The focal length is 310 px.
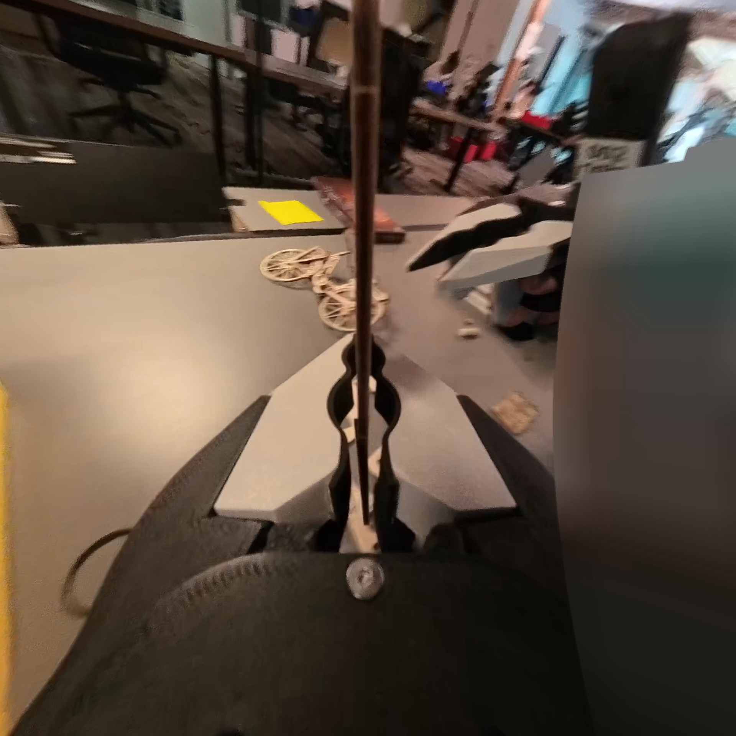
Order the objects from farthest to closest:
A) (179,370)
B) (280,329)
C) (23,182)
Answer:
(23,182) → (280,329) → (179,370)

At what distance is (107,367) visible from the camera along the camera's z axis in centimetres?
24.8

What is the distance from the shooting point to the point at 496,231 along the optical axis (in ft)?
0.692

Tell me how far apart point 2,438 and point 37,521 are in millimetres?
62

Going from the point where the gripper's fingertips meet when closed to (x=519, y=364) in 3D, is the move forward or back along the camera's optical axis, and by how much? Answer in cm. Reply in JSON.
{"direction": "forward", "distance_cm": 24.4}

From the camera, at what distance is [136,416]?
22.6 centimetres

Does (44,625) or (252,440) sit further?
(44,625)

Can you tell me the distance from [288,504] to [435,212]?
79.5 cm

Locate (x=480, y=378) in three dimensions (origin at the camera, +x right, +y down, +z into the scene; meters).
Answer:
(0.130, 0.012, 0.357)

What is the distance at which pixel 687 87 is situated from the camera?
460.8cm

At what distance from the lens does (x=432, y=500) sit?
0.066m

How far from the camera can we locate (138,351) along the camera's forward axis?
0.264 m

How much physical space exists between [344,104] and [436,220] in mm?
1615

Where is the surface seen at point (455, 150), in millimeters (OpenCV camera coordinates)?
(1387, -3429, 4867)

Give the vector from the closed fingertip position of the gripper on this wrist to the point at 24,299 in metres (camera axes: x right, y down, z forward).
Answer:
(-0.300, -0.044, 0.117)

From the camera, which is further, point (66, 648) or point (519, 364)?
point (519, 364)

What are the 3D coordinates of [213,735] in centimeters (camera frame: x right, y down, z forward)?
(-1.8, 4.3, 3.6)

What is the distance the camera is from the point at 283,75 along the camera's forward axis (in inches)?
69.17

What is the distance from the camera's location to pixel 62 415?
0.214m

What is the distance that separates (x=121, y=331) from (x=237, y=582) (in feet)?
1.004

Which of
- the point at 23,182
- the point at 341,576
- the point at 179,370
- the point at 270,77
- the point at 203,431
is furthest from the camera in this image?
the point at 270,77

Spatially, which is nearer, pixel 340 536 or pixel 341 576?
pixel 341 576

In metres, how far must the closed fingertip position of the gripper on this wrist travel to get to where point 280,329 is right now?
0.201

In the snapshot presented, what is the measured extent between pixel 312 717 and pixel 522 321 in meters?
0.266

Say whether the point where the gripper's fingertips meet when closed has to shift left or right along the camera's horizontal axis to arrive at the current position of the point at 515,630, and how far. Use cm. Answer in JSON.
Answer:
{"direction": "right", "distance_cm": 2.1}

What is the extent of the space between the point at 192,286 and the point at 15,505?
23.2cm

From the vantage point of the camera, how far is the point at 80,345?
25.5cm
